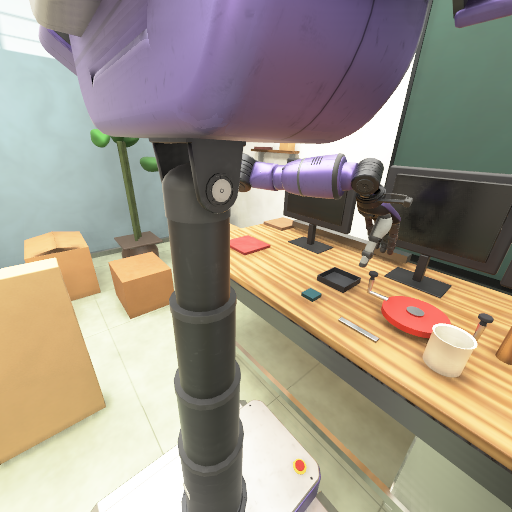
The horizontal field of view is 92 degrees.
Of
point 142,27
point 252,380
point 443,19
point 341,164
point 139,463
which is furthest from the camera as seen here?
point 443,19

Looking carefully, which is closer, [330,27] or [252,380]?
[330,27]

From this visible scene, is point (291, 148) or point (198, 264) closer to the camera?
point (198, 264)

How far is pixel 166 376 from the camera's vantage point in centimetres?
151.1

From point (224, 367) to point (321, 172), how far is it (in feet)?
2.026

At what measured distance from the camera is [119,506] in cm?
76.0

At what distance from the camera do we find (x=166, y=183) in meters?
0.361

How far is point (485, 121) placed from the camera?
1.664 metres

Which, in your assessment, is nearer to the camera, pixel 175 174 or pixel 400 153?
pixel 175 174

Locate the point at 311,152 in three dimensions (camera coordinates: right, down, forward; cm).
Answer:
(62.6, -116.7, 278.1)

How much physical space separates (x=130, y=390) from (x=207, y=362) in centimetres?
127.4

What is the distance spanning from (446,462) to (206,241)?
895 mm

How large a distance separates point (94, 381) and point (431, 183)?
5.894 feet

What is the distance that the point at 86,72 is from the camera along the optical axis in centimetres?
37.5

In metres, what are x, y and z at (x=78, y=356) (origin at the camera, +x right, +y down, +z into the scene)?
(-0.822, 0.466, 1.143)

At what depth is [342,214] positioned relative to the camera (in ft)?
4.275

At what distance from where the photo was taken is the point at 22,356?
3.277 feet

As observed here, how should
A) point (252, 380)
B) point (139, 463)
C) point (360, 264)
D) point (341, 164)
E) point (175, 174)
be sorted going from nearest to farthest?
point (175, 174) < point (341, 164) < point (360, 264) < point (139, 463) < point (252, 380)

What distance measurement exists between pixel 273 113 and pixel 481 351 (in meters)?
0.992

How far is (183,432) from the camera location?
0.577 meters

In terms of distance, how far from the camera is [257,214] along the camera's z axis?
3774 mm

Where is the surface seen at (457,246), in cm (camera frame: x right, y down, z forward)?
(81.0, -3.8, 99.2)

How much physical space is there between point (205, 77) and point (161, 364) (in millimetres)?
1747
